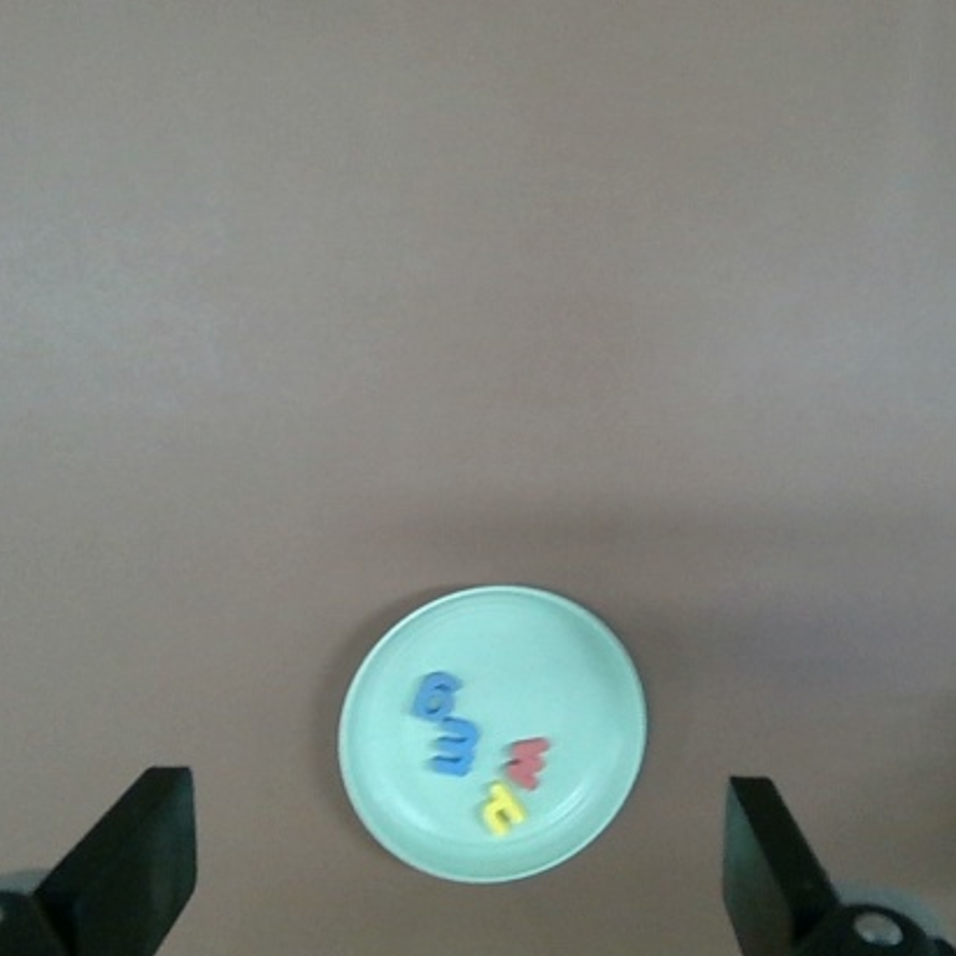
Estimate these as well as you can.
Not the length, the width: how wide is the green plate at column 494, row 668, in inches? 7.9 in
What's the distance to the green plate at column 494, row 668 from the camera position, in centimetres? 60.4 cm
